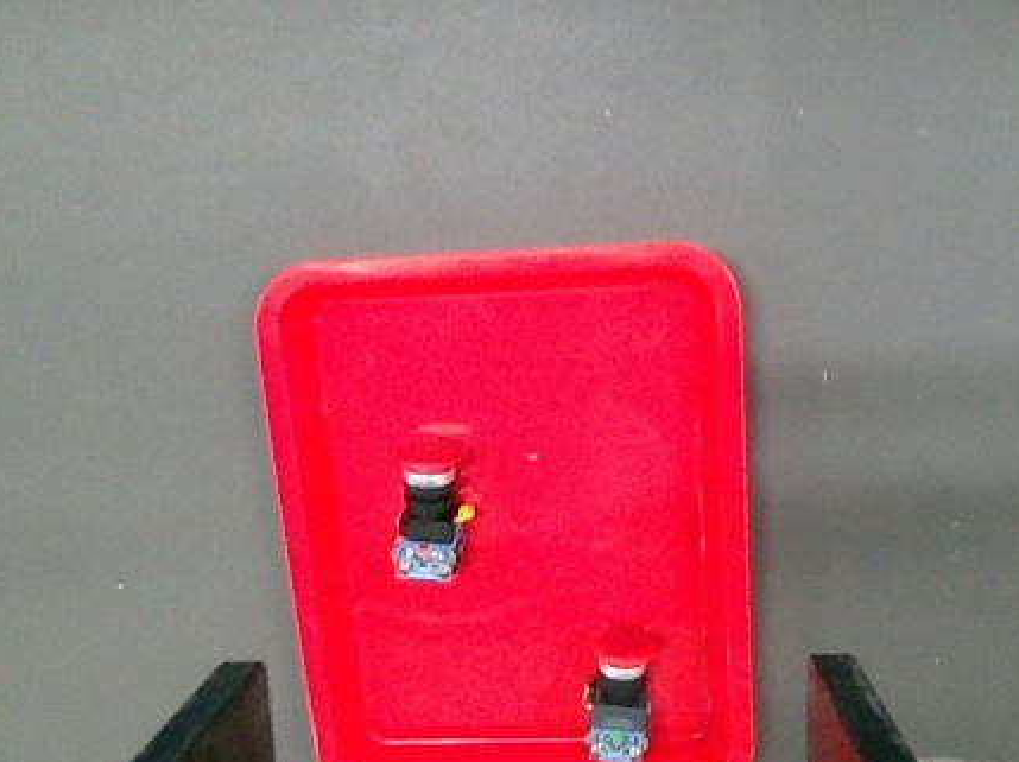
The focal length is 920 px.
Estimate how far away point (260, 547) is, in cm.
56.4
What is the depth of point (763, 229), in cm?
50.5
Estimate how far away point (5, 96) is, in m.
0.52
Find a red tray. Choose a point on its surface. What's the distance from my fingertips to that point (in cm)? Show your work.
Where the fingertips would meet: pixel (543, 718), depth ≈ 16.4 cm
Red tray: pixel (585, 366), depth ≈ 52.7 cm
Ahead = object depth - fingertip depth = 52.7 - 16.4 = 36.3 cm
Right of the fingertips ≈ 0.1 cm
Down from the fingertips ≈ -6.5 cm
Total distance = √(ahead² + right² + down²) = √(36.3² + 0.1² + (-6.5)²) = 36.9 cm
